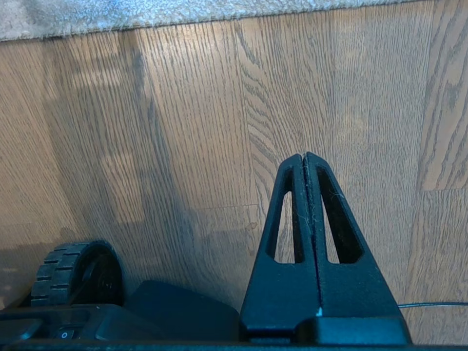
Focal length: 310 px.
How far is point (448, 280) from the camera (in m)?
0.552
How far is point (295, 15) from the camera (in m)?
0.390
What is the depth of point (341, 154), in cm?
46.3
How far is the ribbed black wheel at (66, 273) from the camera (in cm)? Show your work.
True span: about 12.1 cm
Endpoints: (36, 274), (120, 272)
Apparent span = sqrt((120 - 36)^2 + (274 - 272)^2) = 84 px
Distance from the camera = focal length * true span / apparent span = 310 * 12.1 / 84 = 44.7 cm
